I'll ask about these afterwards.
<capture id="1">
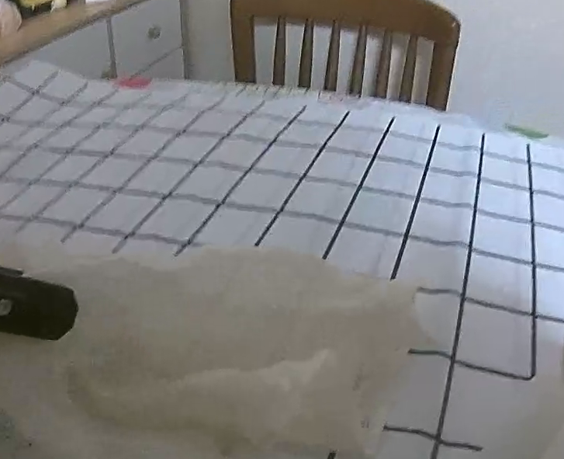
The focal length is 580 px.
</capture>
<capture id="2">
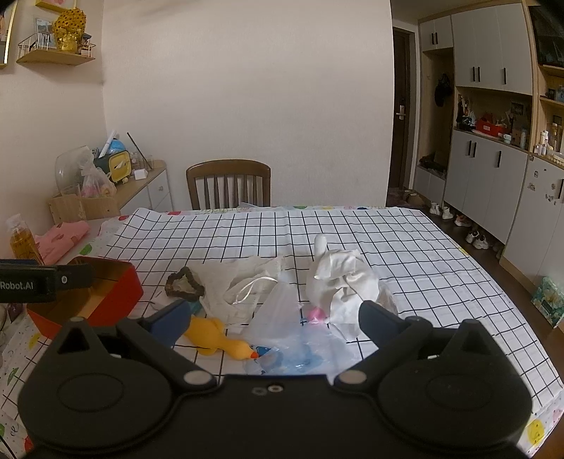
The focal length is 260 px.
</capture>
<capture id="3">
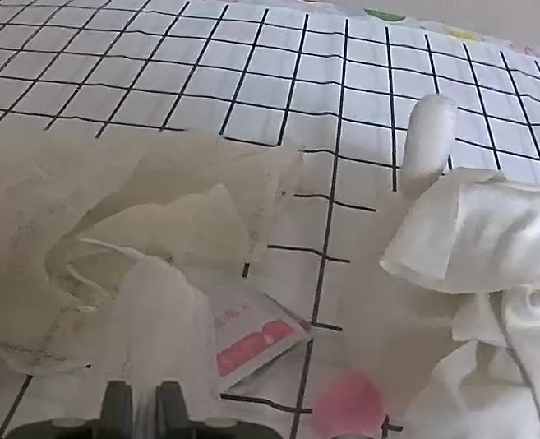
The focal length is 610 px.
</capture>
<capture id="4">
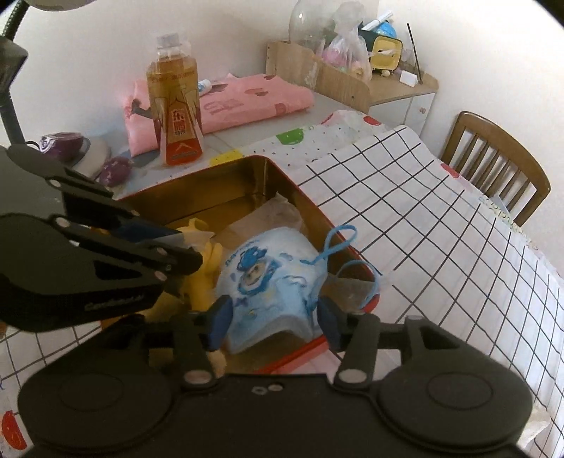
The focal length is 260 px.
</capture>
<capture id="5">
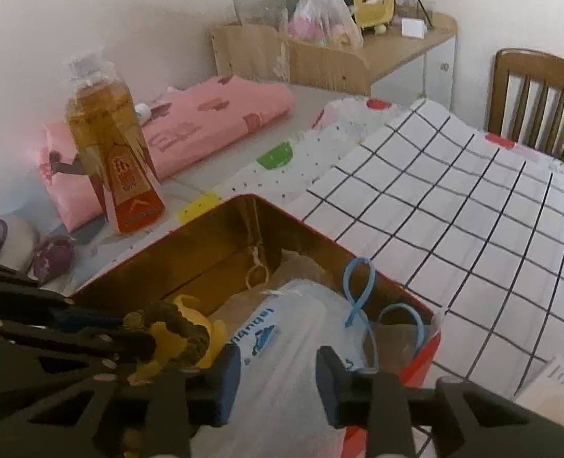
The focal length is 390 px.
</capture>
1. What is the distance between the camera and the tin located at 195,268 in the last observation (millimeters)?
approx. 306 mm
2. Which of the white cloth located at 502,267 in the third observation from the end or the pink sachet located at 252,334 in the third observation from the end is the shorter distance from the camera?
the white cloth
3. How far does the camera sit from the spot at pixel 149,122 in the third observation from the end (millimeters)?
approx. 415 mm
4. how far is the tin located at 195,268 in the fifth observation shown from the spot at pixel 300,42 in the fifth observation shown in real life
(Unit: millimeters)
approx. 486 mm
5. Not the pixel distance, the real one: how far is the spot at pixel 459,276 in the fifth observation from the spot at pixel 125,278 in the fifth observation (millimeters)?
approx. 266 mm
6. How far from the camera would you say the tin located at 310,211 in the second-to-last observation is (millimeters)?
approx. 228 mm
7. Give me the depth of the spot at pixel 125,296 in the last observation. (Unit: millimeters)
approx. 269 mm
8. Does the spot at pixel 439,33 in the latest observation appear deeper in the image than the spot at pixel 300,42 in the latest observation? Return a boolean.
true
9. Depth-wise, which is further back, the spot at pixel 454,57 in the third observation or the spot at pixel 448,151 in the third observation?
the spot at pixel 454,57 in the third observation
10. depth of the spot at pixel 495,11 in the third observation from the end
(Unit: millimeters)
approx. 1251 mm
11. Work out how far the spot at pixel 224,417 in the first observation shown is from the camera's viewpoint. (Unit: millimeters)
approx. 208 mm
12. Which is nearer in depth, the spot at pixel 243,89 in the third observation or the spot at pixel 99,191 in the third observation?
the spot at pixel 99,191 in the third observation
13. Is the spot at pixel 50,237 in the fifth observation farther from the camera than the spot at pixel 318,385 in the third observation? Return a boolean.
true
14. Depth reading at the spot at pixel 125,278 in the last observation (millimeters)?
approx. 263 mm
